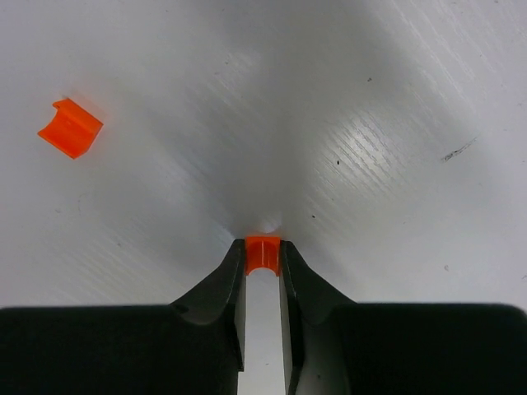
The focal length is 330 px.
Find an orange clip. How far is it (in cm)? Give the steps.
Position in the image: (71, 127)
Edge pixels: (56, 147), (82, 108)
Size in the image = √((82 − 56)² + (147 − 108)²) = 47 px
Real size ≈ 1.8 cm
Distance = focal length × real size ÷ size in the image = 330 × 1.8 ÷ 47 = 12.6 cm
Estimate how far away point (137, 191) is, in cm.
13.9
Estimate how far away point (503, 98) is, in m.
0.116
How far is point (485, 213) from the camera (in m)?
0.137
